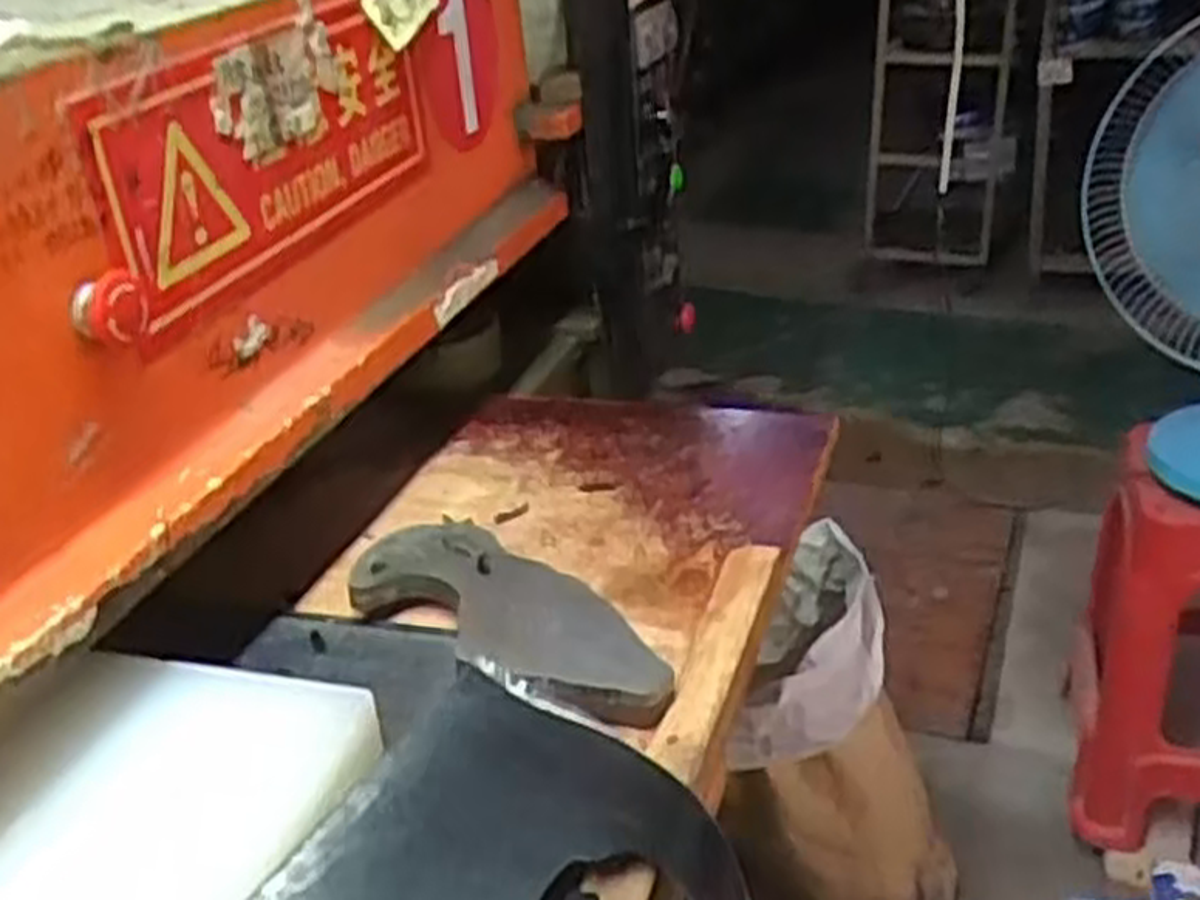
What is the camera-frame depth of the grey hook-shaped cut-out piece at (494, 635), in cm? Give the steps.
Edge pixels: (367, 548), (673, 699)
Real size across the line of sight ≈ 20.5 cm
Apparent size = √((673 - 367)² + (699 - 548)²) = 341 px
Focal length ≈ 1220 px
Depth = focal length × real size / apparent size = 1220 × 20.5 / 341 = 73.3 cm
